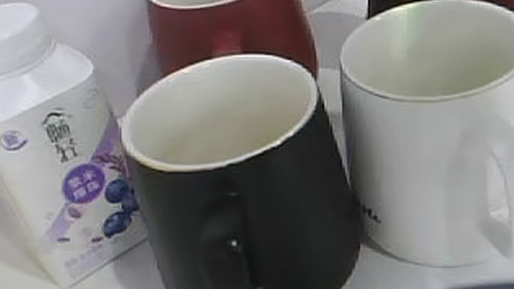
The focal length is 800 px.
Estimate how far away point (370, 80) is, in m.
0.350
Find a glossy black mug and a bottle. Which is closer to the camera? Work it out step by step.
Glossy black mug: at (248, 205), depth ≈ 30.0 cm
Bottle: at (28, 99), depth ≈ 34.1 cm
Comparison: 30.0 < 34.1
Answer: glossy black mug
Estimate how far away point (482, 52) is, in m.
0.351
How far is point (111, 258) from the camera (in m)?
0.393
